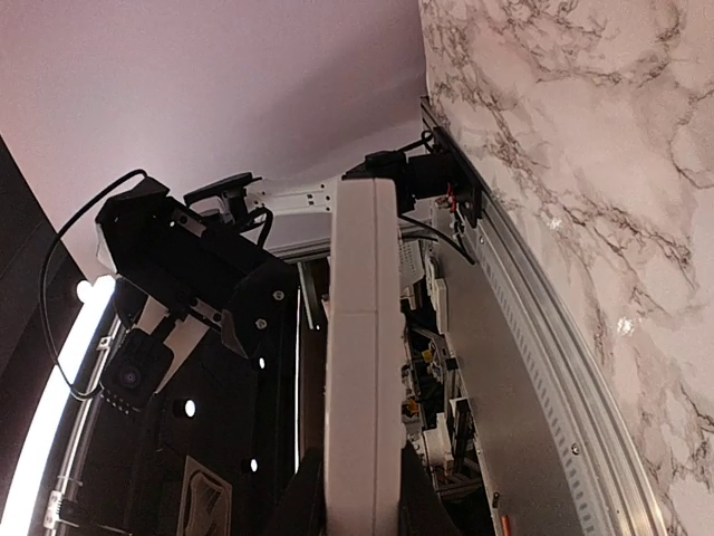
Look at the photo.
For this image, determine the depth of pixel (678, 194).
approx. 12.5 centimetres
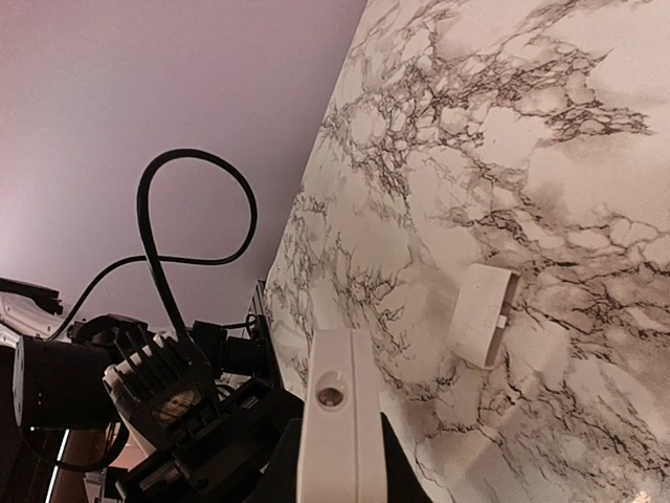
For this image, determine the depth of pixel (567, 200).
approx. 15.5 centimetres
